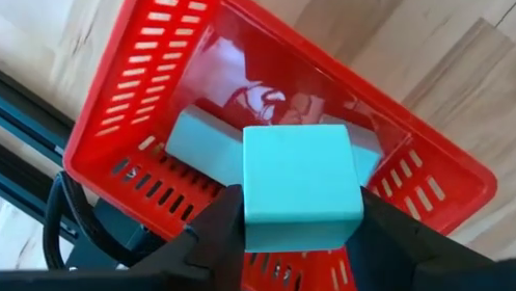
Q: What's the grasp width for the teal cube? Tell me briefly.
A: Roughly 3.1 centimeters.
Q: Which one's nearer, the teal cube or the red bin? Answer in a sentence.
A: The teal cube is closer.
